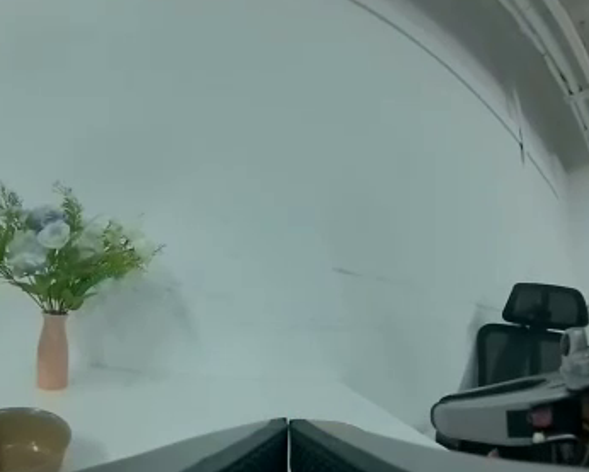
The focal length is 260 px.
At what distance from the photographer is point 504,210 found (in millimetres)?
1134

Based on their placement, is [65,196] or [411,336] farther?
[411,336]

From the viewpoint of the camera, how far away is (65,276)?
309mm

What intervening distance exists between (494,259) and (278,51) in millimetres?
1204

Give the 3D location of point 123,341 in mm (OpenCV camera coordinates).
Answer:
(-370, 213, 454)

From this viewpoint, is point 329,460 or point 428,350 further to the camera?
point 428,350

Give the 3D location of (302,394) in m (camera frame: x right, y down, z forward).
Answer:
(0.020, 0.353, 0.504)

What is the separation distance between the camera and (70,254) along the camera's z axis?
0.293 meters

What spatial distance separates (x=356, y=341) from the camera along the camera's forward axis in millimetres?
675

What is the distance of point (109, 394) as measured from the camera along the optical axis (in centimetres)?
32.6

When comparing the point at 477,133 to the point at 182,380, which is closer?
the point at 182,380

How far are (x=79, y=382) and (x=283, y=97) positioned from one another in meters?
0.823

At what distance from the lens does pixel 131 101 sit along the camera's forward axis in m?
0.540

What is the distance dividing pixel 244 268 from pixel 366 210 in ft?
1.305

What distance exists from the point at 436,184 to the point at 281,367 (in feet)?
2.739

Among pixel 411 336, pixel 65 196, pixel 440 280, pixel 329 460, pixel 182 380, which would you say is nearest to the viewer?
pixel 329 460

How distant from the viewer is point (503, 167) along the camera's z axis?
3.903 ft

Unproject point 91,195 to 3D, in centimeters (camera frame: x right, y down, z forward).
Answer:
(-43.6, -10.7, 47.7)

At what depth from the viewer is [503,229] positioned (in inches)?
43.42

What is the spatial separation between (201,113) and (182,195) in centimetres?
21.6

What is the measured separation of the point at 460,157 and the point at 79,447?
4.607 ft

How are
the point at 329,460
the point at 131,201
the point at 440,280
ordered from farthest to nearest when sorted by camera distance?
the point at 440,280, the point at 131,201, the point at 329,460

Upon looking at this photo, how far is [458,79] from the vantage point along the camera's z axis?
113.6cm
